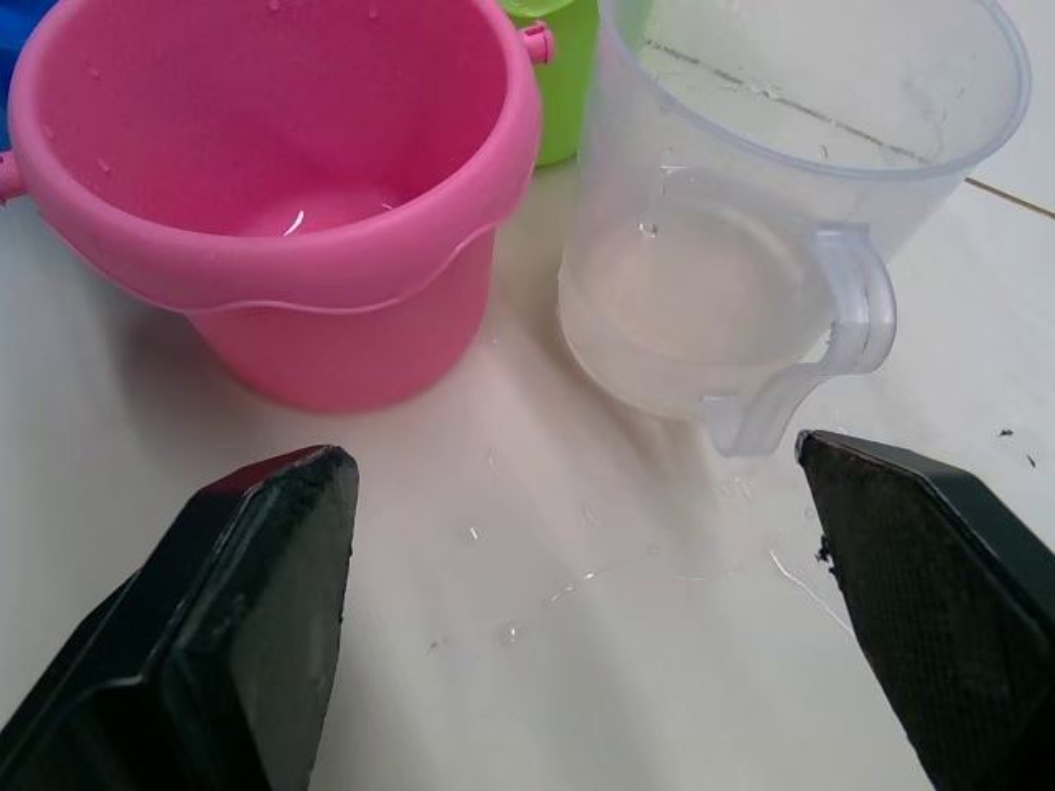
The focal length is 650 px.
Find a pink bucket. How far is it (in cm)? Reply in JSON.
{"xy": [320, 198], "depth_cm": 21.2}
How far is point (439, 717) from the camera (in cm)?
15.4
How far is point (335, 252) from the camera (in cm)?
11.9
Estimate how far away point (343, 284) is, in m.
0.123
